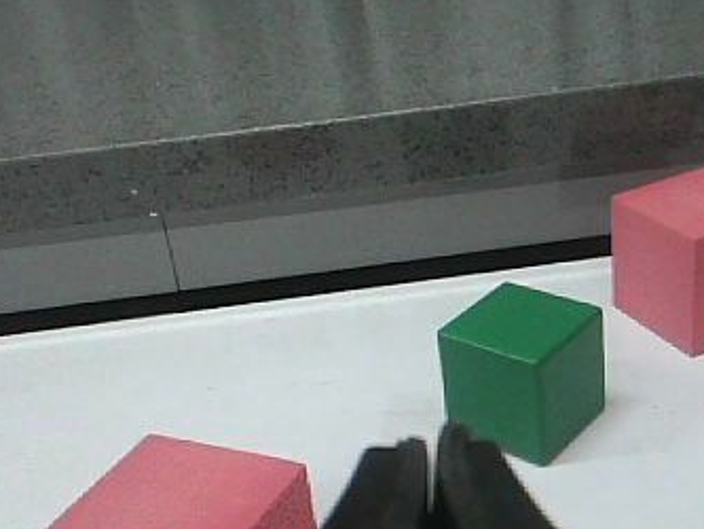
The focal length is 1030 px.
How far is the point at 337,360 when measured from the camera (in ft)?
1.63

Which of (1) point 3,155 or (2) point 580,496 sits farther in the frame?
(1) point 3,155

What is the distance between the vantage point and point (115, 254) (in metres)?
0.56

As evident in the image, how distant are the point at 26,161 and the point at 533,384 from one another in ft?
0.91

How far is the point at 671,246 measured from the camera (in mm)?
446

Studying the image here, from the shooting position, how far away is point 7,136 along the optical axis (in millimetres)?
553

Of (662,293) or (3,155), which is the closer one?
(662,293)

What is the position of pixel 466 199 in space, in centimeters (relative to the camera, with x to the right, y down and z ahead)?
(6.1, -3.4, 54.6)

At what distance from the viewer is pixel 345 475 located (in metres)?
0.42

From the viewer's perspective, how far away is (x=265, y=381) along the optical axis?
1.601 ft

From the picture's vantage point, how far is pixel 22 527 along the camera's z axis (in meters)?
0.42

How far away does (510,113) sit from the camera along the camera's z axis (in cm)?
51.2

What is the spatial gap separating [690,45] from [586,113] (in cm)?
8.6

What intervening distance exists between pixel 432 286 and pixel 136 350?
15.5 centimetres

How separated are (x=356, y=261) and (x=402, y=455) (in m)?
0.45

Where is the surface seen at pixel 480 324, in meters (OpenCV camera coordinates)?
(0.051, 0.024, 0.411)

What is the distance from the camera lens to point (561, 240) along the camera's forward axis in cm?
55.8

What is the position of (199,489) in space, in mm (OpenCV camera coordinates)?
(-46, 69, 322)

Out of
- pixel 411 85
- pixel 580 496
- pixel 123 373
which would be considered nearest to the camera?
pixel 580 496

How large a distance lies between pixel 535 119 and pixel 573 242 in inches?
3.17

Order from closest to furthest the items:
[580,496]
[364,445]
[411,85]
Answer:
[580,496]
[364,445]
[411,85]

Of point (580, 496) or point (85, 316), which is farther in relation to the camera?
point (85, 316)

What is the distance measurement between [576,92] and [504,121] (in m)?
0.04
